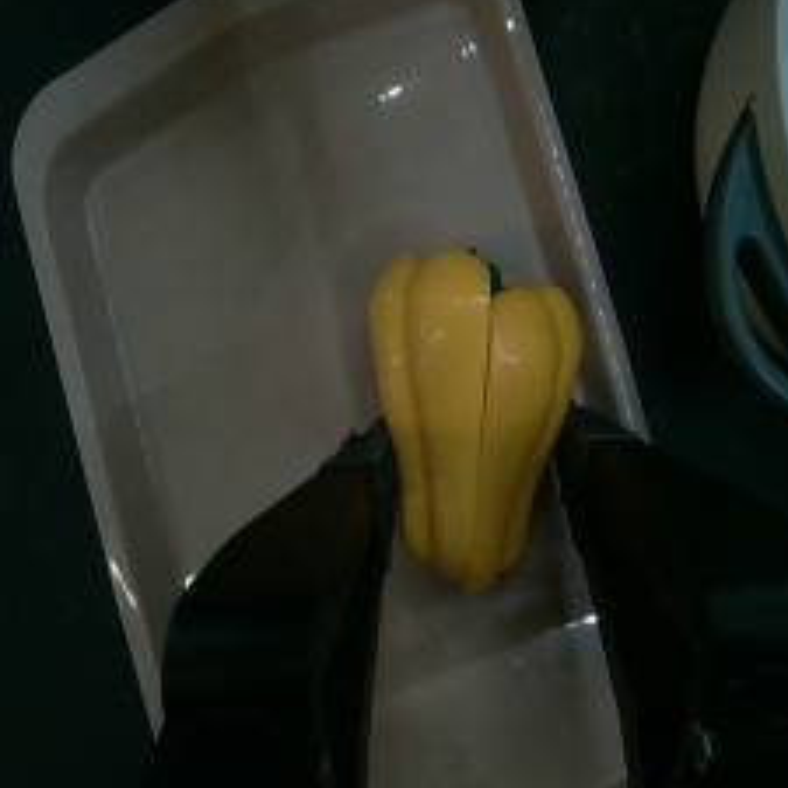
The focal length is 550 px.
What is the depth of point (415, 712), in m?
0.15
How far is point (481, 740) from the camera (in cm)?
15.4
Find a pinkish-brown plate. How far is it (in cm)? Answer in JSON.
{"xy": [211, 243], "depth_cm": 16.1}
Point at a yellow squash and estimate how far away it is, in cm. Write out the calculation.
Pixel: (474, 397)
Opposite edges: (381, 393), (551, 448)
Size in the image = √((551 - 381)² + (448 - 393)²) = 179 px
Physical size ≈ 3.9 cm
Distance from the camera = focal length · physical size / size in the image = 550 · 3.9 / 179 = 12.0 cm
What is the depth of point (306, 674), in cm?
7.0
